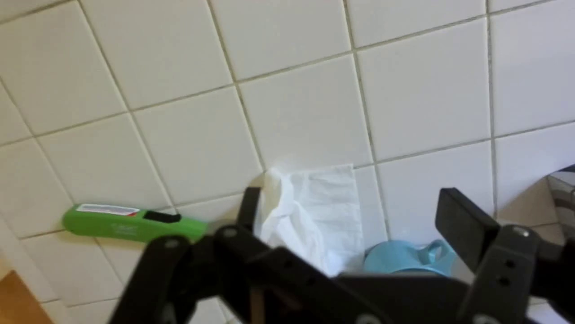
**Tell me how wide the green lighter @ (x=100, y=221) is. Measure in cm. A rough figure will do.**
about 3 cm

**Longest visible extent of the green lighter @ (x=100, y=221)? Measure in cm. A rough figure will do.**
about 16 cm

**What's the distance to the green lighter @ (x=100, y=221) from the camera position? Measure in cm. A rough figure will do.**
about 36 cm

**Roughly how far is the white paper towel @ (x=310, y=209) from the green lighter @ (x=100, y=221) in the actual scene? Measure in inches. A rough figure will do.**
about 9 in

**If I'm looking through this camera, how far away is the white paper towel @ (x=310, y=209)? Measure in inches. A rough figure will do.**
about 14 in

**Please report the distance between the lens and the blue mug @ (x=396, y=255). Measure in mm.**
about 321 mm

